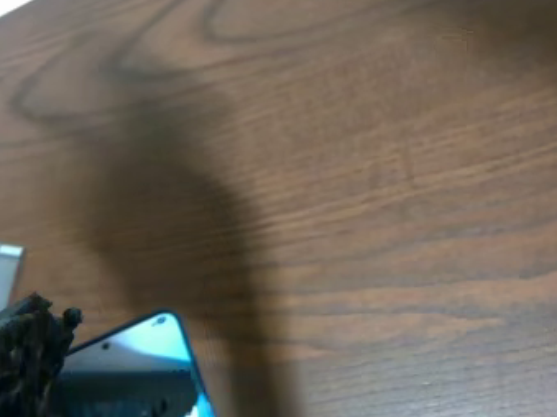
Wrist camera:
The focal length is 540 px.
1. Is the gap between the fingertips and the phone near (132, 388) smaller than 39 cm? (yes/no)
yes
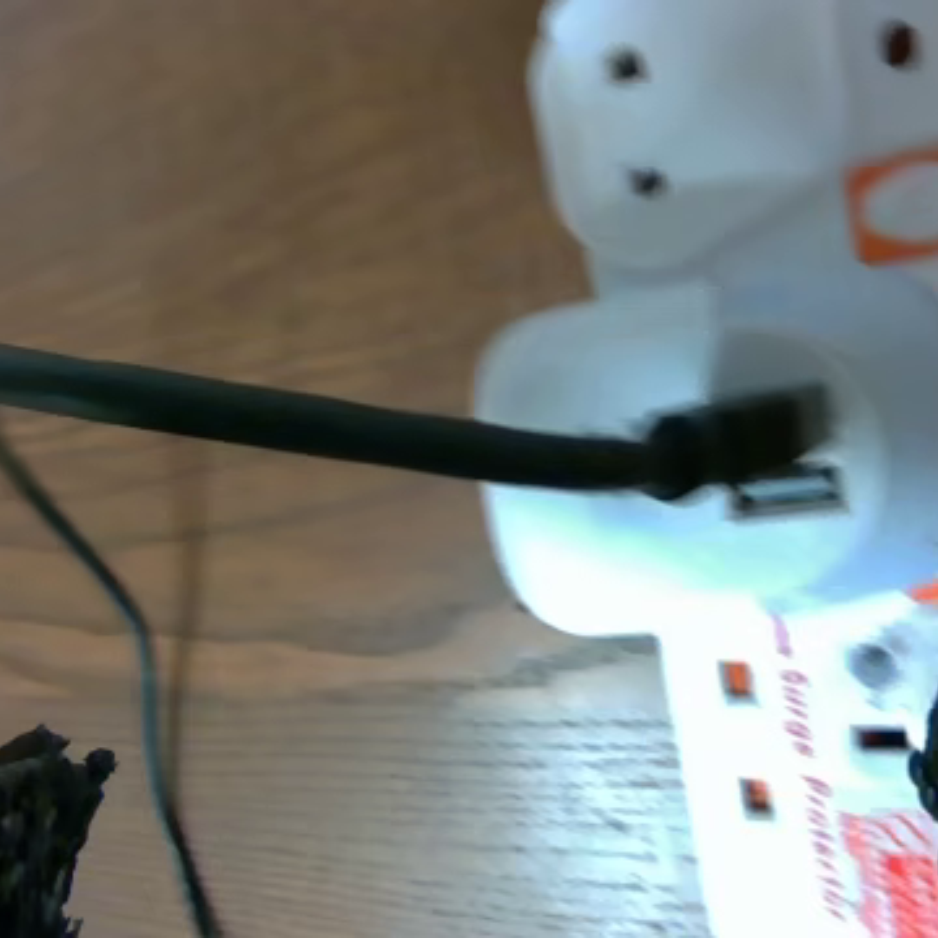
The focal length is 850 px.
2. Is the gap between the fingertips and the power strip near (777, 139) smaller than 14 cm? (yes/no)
yes
